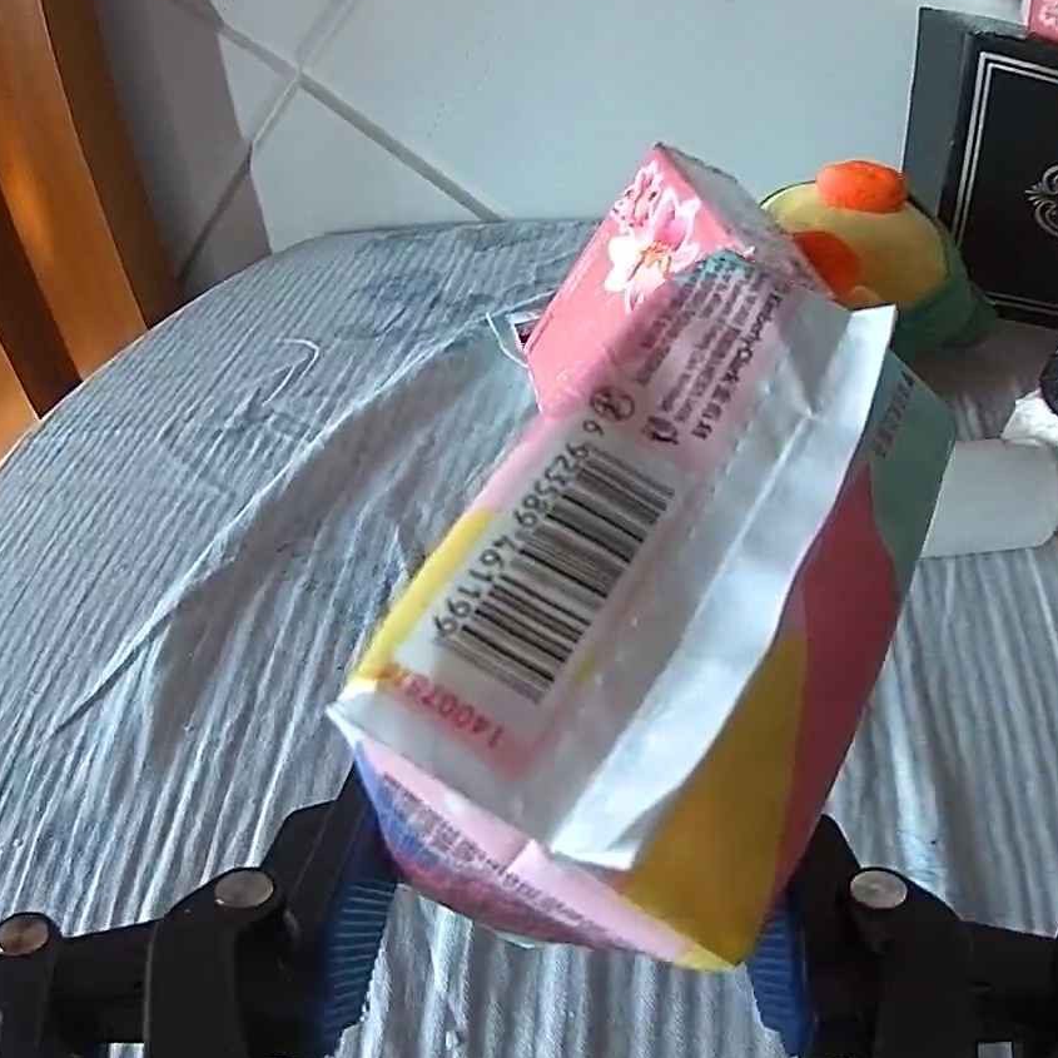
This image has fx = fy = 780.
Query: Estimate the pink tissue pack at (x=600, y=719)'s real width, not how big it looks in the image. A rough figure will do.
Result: 0.05 m.
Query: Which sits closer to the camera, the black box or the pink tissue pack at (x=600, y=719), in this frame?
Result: The pink tissue pack.
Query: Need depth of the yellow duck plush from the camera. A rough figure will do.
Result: 0.31 m.
